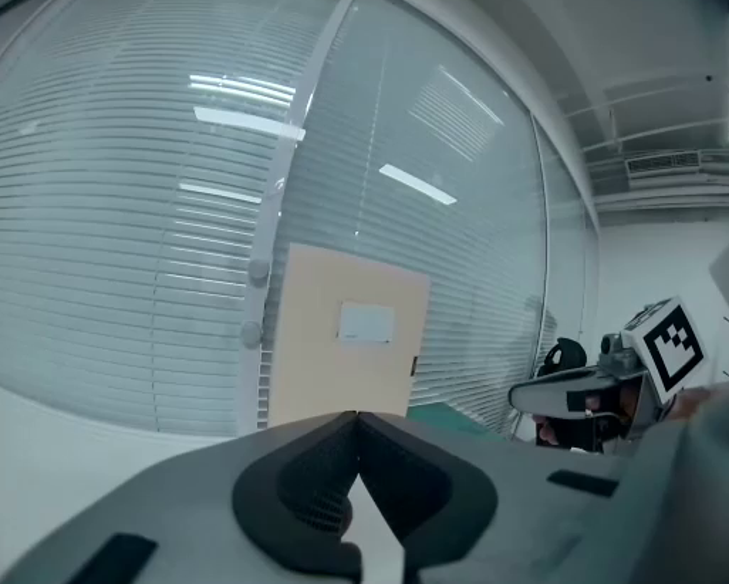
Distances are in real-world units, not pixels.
The point at (392, 125) lies at a distance from the point at (169, 318) of about 60.8 cm.
Between the point at (169, 318) and the point at (257, 182), the object deeper in the scene is the point at (257, 182).
Seen from the camera, the point at (375, 125) lies at a depth of 43.1 cm.
